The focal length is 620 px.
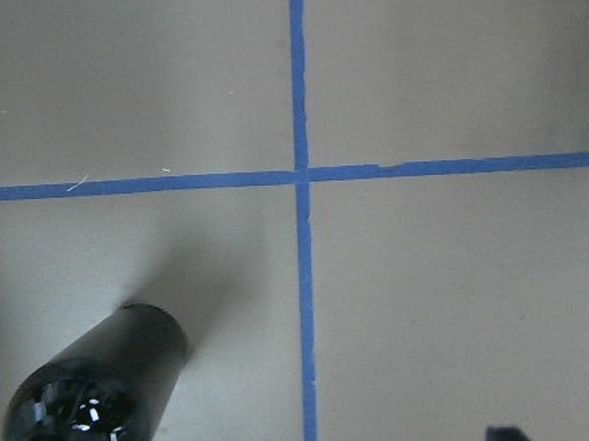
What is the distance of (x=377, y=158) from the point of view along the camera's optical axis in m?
0.44

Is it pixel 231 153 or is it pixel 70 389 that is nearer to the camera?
pixel 70 389

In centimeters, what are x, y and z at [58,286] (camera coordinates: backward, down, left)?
(-44.0, 4.8, 17.2)

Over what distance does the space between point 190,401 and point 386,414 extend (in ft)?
0.47

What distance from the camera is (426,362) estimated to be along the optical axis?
0.45 meters

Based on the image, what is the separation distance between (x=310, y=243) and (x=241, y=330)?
0.08m

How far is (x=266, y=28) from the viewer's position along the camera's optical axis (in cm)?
42.8

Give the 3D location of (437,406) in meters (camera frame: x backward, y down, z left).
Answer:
(-0.455, 0.134, -0.103)

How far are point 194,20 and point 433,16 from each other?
165 mm

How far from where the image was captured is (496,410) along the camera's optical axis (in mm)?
457

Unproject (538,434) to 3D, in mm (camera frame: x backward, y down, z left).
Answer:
(-459, 154, -175)

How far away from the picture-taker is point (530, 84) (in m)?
0.44

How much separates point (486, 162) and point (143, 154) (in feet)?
0.79

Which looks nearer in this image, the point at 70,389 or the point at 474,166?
the point at 70,389

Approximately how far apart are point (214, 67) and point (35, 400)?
0.25m

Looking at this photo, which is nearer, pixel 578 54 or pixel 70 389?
pixel 70 389

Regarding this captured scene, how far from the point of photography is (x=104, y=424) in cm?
28.4

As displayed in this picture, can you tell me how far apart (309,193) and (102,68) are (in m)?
0.17

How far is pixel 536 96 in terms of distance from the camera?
0.44 m

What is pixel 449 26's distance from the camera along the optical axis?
43.1 centimetres

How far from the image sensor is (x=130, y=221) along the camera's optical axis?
0.44m
